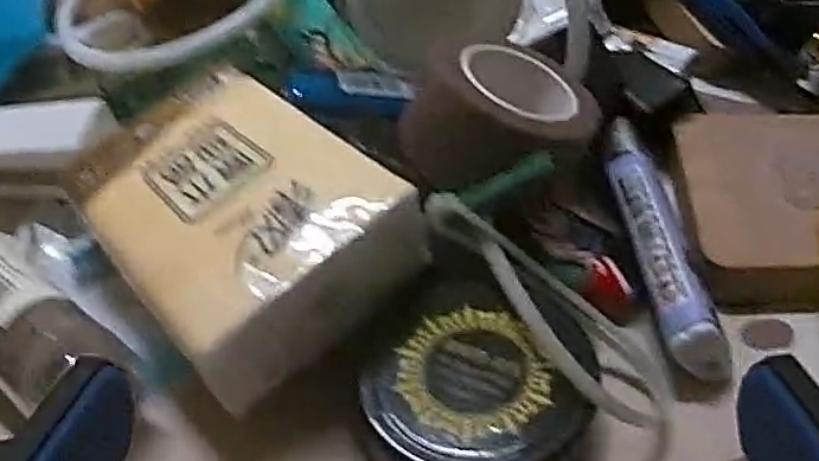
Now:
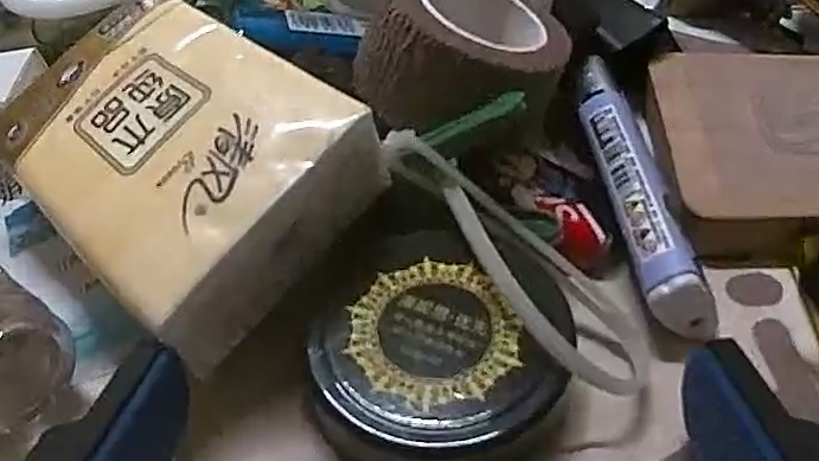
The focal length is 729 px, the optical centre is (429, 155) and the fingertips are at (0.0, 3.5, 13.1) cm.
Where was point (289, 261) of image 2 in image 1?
[327, 318]
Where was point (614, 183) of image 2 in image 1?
[639, 237]
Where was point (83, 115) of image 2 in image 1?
[154, 168]
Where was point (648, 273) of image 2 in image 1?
[669, 320]
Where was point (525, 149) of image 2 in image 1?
[557, 205]
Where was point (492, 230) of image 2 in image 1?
[526, 281]
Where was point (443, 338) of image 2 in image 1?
[481, 378]
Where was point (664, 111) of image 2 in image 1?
[687, 171]
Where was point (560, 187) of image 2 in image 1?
[589, 241]
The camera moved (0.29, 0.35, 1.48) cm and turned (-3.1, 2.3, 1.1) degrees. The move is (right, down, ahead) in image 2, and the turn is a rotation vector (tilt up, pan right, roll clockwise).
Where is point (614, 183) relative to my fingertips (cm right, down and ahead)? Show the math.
In image 1: (639, 237)
Lens distortion: too large to triangulate
Estimated depth ≈ 15.2 cm
Right of the camera = (x - centre x) · depth / focal length = (614 - 429) · 15.2 / 729 = 3.9 cm
Down from the camera = (y - centre y) · depth / focal length = (183 - 155) · 15.2 / 729 = 0.6 cm
From the fingertips = (right, down, depth) - fingertips = (3.9, 0.6, 15.2) - (0.0, 3.5, 13.1) = (3.9, -2.9, 2.1) cm
If I closed now, would that point be between the fingertips? no
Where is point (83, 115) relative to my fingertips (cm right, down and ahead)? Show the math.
In image 1: (154, 168)
Lens distortion: too large to triangulate
Estimated depth ≈ 13.3 cm
Right of the camera ≈ -6.9 cm
Down from the camera ≈ -0.8 cm
From the fingertips = (right, down, depth) - fingertips = (-6.9, -0.8, 13.3) - (0.0, 3.5, 13.1) = (-6.9, -4.3, 0.2) cm
If I closed now, would that point be between the fingertips? no
